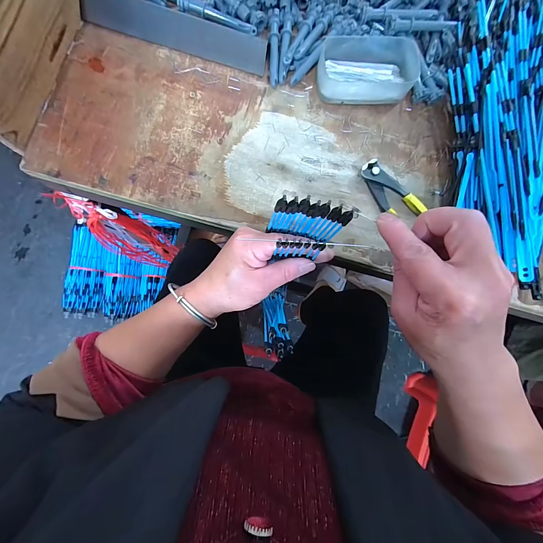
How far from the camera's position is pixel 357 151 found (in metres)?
0.36

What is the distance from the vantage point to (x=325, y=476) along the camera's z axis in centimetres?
18.5

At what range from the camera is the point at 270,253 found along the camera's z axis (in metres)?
0.24

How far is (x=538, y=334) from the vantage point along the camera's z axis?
0.75 m

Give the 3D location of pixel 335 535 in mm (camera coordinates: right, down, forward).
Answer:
(35, 144, 154)

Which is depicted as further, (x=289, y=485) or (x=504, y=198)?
(x=504, y=198)

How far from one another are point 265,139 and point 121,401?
12.69 inches

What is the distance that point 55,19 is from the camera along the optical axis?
31.4cm

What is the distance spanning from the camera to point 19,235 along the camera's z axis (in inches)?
42.08

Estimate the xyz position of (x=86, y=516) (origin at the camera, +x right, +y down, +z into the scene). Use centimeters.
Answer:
(-8.3, 11.0, 12.6)

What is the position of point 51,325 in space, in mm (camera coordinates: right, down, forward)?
(-821, 202, 1049)

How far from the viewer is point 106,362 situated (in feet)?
0.80

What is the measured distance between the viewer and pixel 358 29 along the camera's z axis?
1.215 feet

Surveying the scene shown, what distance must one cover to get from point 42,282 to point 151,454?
3.945 feet

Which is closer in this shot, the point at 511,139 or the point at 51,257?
the point at 511,139

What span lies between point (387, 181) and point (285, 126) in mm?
144

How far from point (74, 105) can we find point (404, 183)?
411 millimetres

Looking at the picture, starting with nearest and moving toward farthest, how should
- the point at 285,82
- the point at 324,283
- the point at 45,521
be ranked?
the point at 45,521, the point at 285,82, the point at 324,283

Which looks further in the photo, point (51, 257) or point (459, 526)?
point (51, 257)

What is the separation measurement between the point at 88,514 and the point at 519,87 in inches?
20.89

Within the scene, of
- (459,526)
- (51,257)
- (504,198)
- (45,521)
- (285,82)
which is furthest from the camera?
(51,257)

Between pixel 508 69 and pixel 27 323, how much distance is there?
1.45 metres

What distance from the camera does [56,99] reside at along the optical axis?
1.092 ft
